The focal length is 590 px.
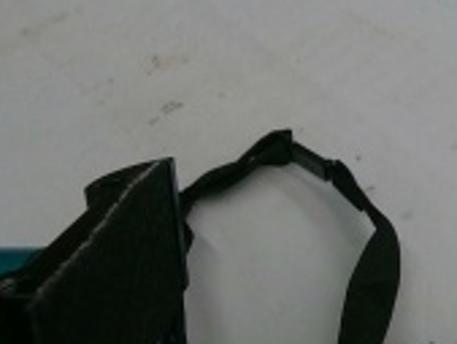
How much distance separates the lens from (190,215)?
0.218 m

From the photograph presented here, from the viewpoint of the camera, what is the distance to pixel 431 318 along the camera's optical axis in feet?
0.565

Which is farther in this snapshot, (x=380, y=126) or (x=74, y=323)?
(x=380, y=126)

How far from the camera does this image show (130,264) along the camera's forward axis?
3.36 inches

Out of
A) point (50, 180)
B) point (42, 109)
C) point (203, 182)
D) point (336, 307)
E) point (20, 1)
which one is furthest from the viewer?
point (20, 1)

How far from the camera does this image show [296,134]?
233mm

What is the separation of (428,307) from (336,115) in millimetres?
91

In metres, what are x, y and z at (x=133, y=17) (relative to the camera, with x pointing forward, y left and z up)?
(0.305, 0.044, 0.076)

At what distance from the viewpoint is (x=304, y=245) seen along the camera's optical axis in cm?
20.0

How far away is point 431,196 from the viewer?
0.201 metres

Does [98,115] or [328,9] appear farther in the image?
[328,9]

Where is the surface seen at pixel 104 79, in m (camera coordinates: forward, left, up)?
(0.276, 0.052, 0.041)

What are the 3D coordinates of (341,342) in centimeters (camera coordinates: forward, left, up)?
(17.0, -3.3, -5.0)

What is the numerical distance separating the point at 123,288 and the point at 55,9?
26.7cm

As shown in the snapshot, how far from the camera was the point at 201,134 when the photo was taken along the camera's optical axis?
243 mm

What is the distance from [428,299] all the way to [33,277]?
13.8 centimetres

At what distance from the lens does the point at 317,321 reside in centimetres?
18.1

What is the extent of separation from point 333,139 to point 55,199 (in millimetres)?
105

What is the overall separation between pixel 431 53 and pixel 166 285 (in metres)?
0.199

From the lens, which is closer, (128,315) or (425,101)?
(128,315)

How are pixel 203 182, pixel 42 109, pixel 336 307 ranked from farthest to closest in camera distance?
pixel 42 109 > pixel 203 182 > pixel 336 307

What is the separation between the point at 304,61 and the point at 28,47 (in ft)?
0.432

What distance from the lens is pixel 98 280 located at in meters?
0.077
